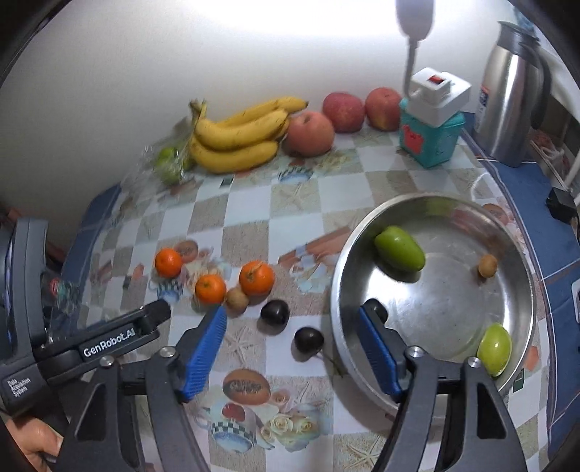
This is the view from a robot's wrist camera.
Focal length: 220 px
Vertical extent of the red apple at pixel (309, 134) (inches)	2.2
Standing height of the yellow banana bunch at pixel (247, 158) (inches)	1.8
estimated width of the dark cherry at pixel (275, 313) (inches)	1.1
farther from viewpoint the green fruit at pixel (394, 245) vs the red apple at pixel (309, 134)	red apple
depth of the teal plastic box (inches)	9.1
